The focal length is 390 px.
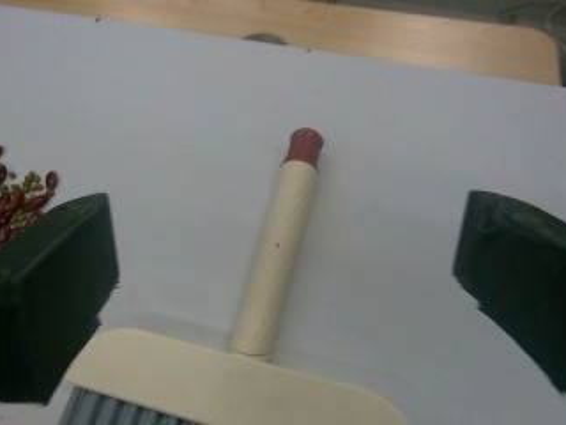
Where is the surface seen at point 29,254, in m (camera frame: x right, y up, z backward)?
(-0.044, -0.007, -0.063)

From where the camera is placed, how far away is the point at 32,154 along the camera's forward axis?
0.867 feet

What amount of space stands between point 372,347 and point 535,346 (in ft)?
0.422

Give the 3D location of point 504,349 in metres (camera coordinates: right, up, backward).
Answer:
(0.109, -0.068, -0.196)

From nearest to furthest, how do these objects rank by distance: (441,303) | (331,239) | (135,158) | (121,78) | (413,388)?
(413,388)
(441,303)
(331,239)
(135,158)
(121,78)

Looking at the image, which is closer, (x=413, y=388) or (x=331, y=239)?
(x=413, y=388)

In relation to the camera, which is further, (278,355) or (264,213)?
(264,213)

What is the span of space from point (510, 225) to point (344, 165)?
182 mm

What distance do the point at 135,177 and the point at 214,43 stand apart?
15.2 centimetres

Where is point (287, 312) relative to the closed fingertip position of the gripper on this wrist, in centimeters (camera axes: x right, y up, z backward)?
(0.1, -4.7, -9.3)

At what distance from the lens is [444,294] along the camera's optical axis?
0.691ft

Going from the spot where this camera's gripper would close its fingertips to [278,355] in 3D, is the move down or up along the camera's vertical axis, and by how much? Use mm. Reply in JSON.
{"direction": "down", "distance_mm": 65}

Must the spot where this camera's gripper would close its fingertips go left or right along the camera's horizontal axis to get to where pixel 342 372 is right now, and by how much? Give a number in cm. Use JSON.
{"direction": "right", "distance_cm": 2.7}

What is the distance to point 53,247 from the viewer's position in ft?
0.217

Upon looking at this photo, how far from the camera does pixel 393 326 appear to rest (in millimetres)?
202

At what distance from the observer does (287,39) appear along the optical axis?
0.361 m

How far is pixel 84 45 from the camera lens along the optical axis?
33.2 centimetres

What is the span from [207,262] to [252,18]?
274mm

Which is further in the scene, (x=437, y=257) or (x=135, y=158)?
(x=135, y=158)

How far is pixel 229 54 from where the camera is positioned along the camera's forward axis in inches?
12.70

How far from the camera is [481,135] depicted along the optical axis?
0.271 meters

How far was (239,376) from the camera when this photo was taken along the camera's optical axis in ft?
0.549

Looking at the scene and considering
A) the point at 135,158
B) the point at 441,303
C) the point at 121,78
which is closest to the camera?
the point at 441,303

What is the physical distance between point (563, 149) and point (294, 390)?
236 millimetres

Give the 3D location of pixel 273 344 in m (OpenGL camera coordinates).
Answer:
(-0.005, -0.066, -0.191)

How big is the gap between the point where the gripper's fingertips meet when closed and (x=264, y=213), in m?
0.126

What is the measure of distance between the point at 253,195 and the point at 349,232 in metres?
0.064
